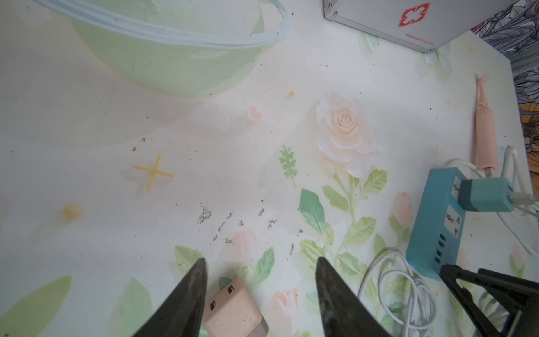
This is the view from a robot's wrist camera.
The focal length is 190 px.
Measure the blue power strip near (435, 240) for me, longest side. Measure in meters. around 0.165 meters
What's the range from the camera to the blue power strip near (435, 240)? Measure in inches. around 10.1 inches
